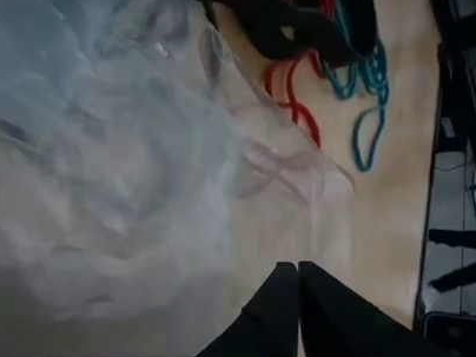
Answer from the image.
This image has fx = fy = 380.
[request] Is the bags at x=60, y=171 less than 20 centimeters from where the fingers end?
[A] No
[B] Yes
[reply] [B] Yes
